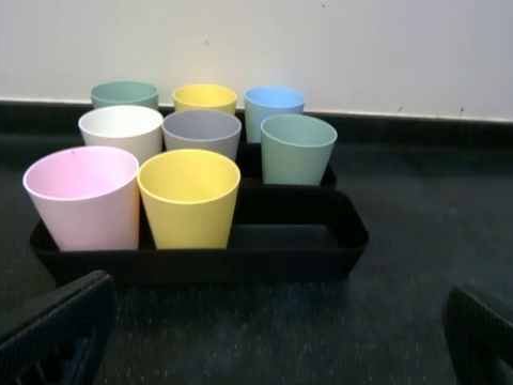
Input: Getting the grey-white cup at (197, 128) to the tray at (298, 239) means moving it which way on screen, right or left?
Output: Right.
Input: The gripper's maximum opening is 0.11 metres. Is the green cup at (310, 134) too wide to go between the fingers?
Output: No.
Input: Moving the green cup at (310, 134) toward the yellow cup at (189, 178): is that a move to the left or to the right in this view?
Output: Left.
